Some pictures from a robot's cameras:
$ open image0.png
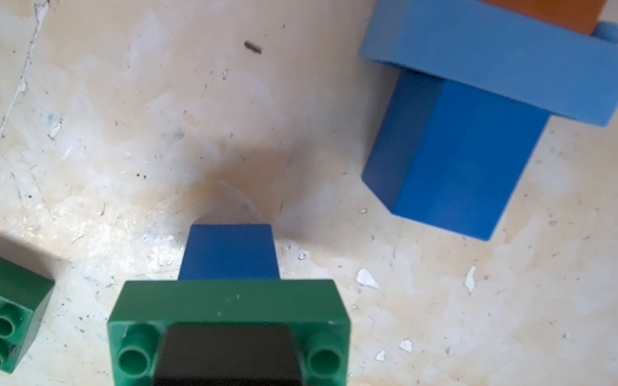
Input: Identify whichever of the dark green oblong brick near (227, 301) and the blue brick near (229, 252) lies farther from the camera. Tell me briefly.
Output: My answer is the blue brick.
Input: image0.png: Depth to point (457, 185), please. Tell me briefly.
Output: Roughly 13.0 cm.
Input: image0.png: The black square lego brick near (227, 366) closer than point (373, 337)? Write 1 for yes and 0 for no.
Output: 1
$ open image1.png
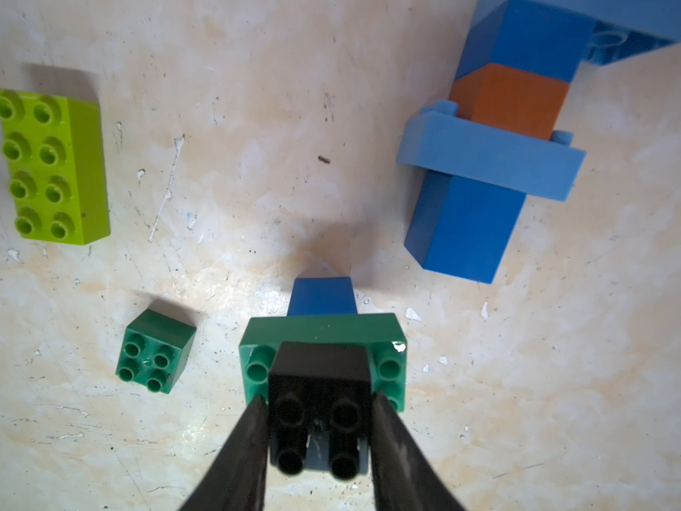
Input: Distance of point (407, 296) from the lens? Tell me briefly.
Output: Somewhere near 16.8 cm.
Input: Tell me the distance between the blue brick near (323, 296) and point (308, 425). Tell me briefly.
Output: 6.2 cm or so.
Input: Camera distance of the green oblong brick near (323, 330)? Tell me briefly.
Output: Estimated at 11.0 cm.
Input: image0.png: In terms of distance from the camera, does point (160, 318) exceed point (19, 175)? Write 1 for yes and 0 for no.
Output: 0
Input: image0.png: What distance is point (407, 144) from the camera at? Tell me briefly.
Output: About 13.2 cm.
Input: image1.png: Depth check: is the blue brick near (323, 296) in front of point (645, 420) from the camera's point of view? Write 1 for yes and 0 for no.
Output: 1
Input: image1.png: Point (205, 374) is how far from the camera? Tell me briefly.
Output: Around 17.8 cm.
